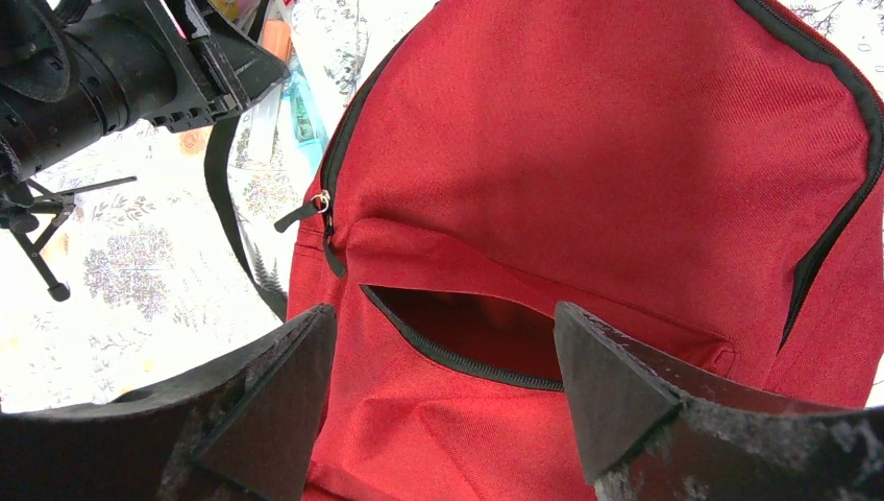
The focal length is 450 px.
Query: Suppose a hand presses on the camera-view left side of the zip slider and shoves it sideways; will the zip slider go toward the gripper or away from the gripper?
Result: toward the gripper
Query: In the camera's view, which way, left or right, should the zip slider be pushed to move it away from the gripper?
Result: left
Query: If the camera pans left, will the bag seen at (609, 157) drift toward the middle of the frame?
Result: no
